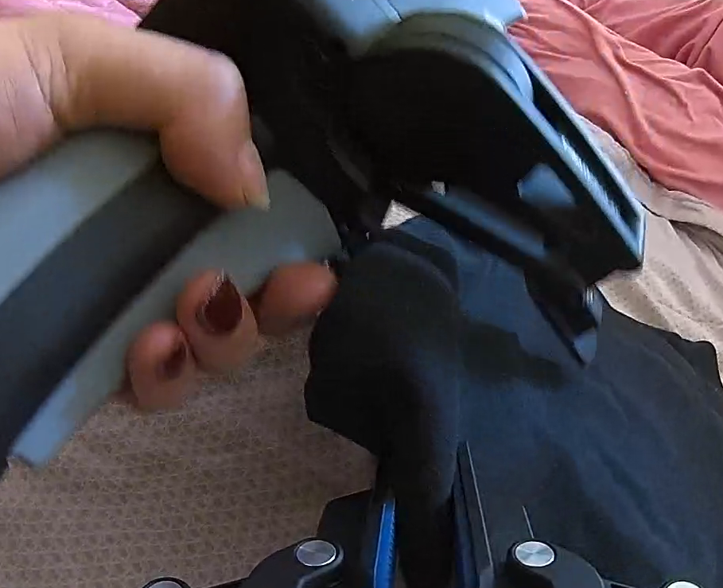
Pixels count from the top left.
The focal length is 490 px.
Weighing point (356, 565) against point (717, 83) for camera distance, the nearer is point (356, 565).
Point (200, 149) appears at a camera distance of 8.0 centimeters.
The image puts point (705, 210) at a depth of 39.2 centimeters.
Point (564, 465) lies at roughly 14.8 centimeters from the camera.
